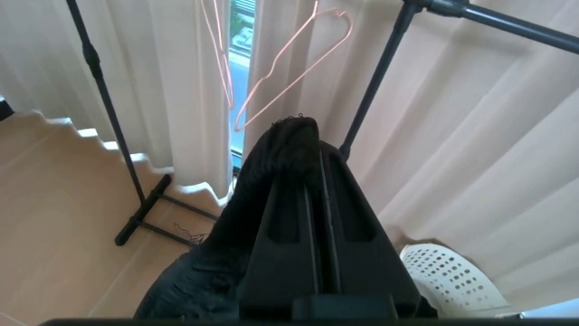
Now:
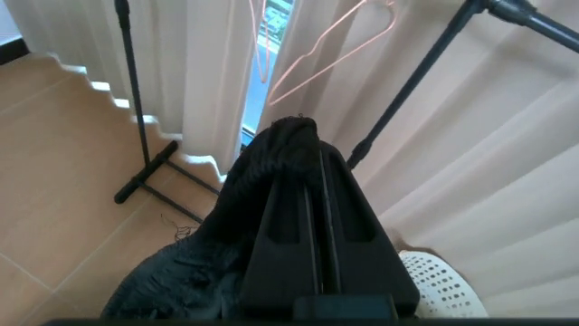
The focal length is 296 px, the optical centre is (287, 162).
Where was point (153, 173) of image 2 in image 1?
[150, 210]
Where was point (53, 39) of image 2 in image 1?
[35, 95]
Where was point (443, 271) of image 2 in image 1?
[451, 259]
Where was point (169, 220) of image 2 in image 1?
[173, 254]
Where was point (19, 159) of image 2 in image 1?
[16, 218]
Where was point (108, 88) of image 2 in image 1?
[95, 133]
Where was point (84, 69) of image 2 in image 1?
[69, 119]
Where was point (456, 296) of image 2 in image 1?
[468, 282]
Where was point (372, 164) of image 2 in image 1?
[359, 168]
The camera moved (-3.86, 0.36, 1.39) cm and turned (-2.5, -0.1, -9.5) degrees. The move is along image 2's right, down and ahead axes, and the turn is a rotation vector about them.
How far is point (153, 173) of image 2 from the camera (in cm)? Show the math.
In image 1: (150, 210)
Lens distortion: small
With the camera's turn undone = (150, 210) rotated by (2.5, 0.1, 9.5) degrees = (146, 174)
Parallax in x = 146 - 153 = -7 px, too small to triangulate
Depth: about 141.2 cm
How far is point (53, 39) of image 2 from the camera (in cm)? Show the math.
In image 1: (35, 95)
Lens distortion: small
With the camera's turn undone = (35, 95) rotated by (2.5, 0.1, 9.5) degrees = (48, 40)
Parallax in x = 48 - 53 = -5 px, too small to triangulate
Depth: about 144.4 cm
